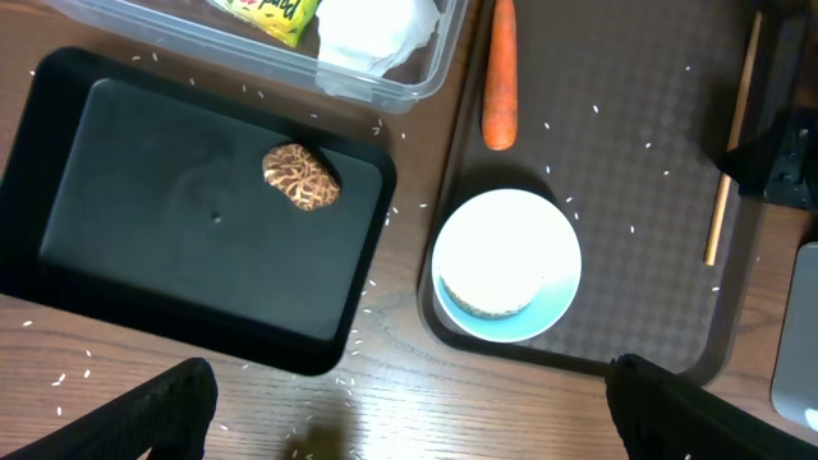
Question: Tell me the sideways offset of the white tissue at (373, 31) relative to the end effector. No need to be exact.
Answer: left 3 centimetres

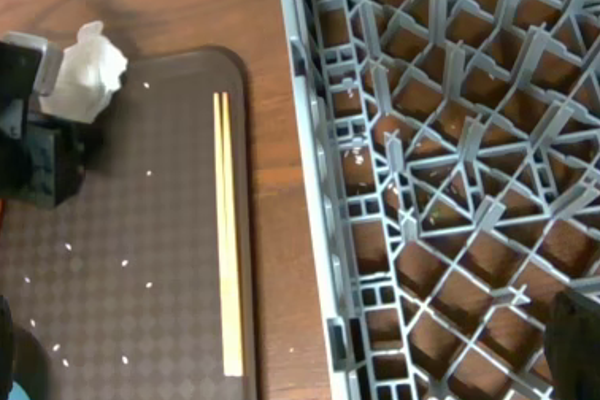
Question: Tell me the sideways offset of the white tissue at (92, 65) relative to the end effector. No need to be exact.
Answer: left 18 centimetres

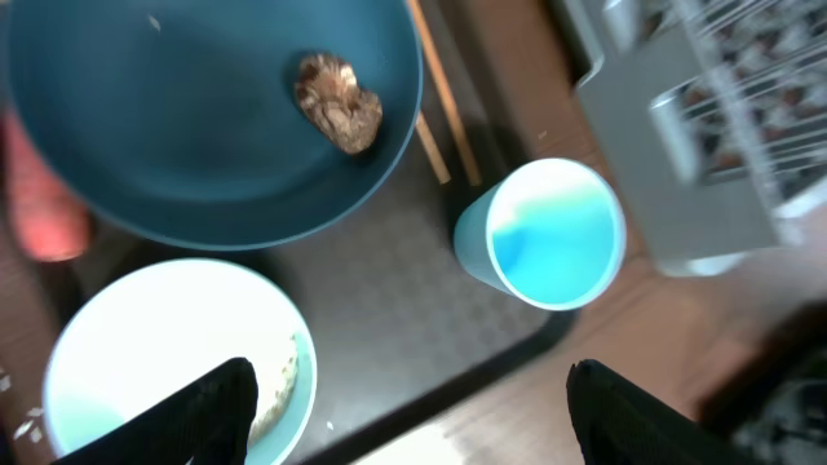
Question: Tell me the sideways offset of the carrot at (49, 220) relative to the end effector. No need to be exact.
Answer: left 18 centimetres

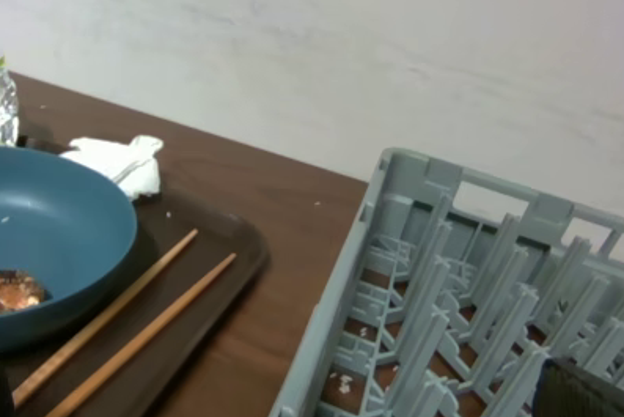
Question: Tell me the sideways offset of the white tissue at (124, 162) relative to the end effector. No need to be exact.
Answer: left 14 centimetres

